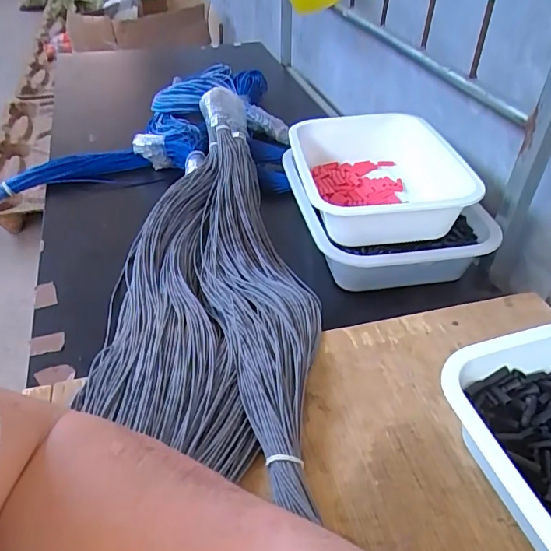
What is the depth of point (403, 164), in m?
0.66
